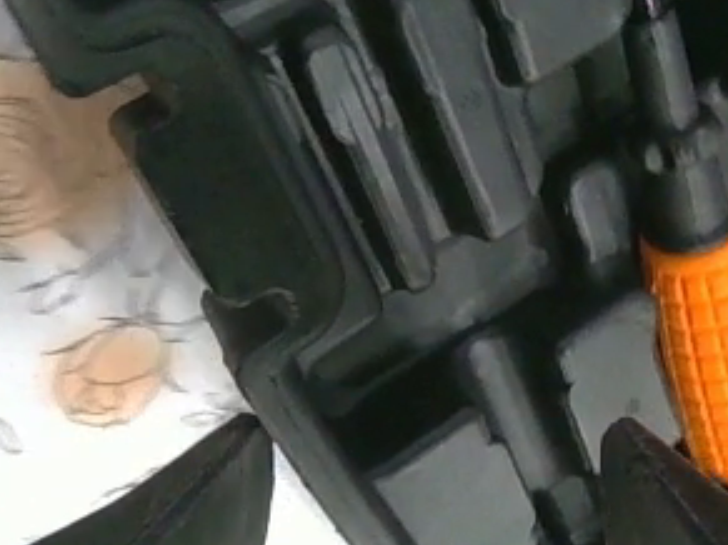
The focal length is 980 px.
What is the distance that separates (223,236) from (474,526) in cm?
7.5

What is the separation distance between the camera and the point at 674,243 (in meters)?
0.165

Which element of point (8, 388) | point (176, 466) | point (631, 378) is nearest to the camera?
point (176, 466)

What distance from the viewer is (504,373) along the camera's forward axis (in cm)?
16.3

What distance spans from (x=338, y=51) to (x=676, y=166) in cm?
6.5

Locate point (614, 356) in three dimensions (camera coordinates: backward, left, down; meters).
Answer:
(-0.171, -0.045, 0.015)

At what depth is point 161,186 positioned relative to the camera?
0.119 metres

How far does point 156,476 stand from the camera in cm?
11.7

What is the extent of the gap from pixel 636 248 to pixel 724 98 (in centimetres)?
3.0

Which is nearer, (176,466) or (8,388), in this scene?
(176,466)

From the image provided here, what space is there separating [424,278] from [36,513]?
0.249ft

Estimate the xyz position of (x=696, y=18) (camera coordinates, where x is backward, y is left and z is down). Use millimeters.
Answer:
(-158, -55, -42)

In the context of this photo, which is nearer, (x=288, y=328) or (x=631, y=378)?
(x=288, y=328)

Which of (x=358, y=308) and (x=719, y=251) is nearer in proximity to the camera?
(x=358, y=308)

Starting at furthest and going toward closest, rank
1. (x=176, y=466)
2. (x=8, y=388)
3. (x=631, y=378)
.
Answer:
(x=631, y=378) → (x=8, y=388) → (x=176, y=466)

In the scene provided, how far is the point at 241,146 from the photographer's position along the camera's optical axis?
122 millimetres

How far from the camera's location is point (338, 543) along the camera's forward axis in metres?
0.191

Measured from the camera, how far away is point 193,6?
11.5 cm

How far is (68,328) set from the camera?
0.507ft

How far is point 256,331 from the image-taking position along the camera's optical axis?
0.134 metres

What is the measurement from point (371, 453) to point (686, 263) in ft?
0.208

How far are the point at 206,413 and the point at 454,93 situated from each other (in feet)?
0.232

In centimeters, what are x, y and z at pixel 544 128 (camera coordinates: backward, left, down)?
(-15.6, -2.9, -2.3)
